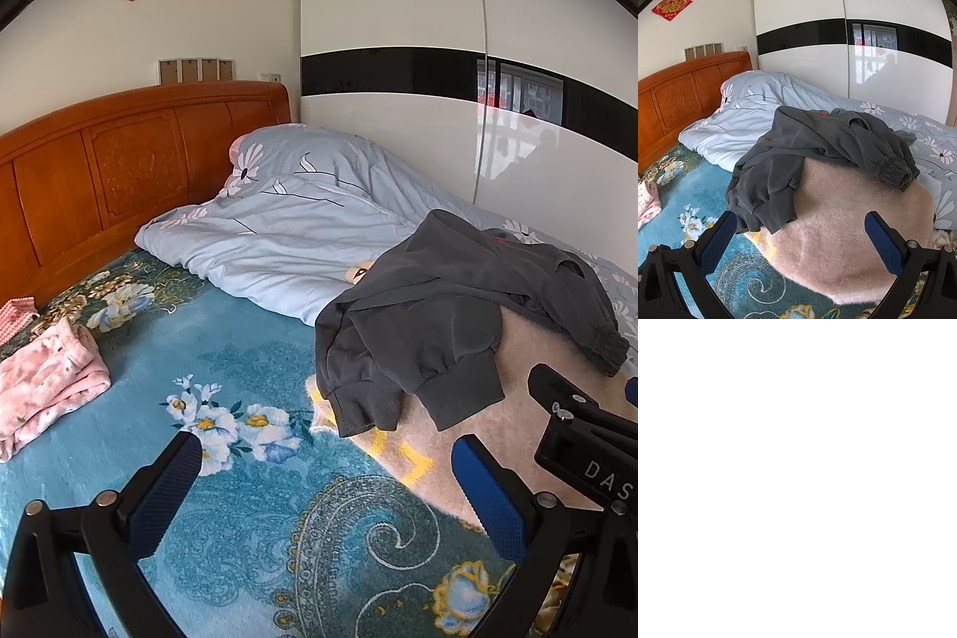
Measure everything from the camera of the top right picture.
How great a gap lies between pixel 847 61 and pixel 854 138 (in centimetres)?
102.2

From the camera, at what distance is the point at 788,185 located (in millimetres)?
242

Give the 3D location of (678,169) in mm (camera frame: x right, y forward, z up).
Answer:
(-613, 601, -39)

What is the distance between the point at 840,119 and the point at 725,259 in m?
0.387

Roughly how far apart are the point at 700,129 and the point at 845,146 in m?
0.843

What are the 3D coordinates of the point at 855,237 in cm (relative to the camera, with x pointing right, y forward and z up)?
(10.0, 22.2, -13.4)

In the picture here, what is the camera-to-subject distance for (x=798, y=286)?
0.679 feet

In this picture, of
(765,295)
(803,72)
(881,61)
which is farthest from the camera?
(803,72)

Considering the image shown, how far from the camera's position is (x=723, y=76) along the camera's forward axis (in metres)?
1.006

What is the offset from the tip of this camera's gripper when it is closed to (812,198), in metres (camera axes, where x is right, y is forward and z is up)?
(0.022, 0.117, -0.020)

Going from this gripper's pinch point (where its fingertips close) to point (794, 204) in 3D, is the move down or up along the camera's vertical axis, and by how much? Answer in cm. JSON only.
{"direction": "down", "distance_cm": 3.1}

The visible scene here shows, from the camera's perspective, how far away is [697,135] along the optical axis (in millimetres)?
688

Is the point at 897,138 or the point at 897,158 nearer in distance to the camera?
the point at 897,158

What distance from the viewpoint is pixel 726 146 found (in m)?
0.576

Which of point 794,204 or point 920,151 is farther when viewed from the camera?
point 920,151

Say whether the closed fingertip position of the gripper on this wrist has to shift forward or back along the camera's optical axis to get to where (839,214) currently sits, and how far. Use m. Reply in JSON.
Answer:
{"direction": "forward", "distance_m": 0.111}

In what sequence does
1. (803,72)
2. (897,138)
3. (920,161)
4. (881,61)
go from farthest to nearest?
(803,72), (881,61), (920,161), (897,138)

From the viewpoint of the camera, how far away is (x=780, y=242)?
25.0cm

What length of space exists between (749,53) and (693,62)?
59.4cm

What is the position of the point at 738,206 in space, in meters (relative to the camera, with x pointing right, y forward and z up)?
(-0.126, 0.292, -0.098)

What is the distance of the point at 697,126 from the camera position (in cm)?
78.5

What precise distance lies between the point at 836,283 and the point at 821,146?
236 mm

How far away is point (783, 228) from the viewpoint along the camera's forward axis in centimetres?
25.7

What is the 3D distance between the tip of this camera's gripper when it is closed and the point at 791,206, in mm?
105

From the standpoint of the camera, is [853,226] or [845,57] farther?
[845,57]

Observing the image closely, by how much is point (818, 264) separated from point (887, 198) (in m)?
0.170

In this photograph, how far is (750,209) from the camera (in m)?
0.251
